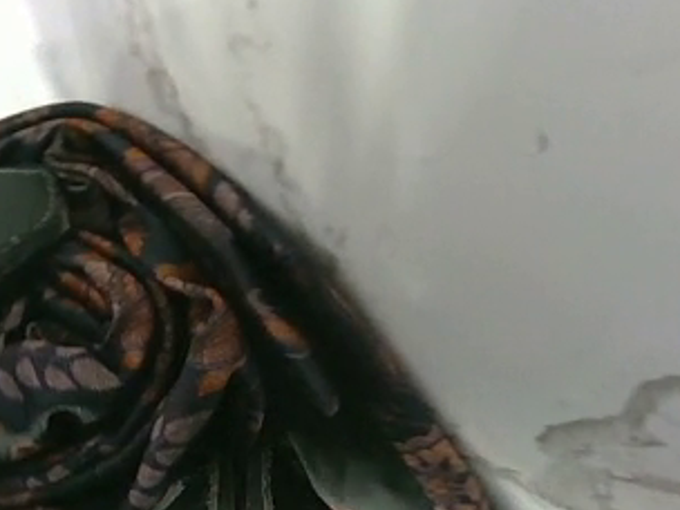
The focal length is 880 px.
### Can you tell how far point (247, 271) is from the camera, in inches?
4 inches

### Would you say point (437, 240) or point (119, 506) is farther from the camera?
Point (119, 506)

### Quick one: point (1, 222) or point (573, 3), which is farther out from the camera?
Point (1, 222)

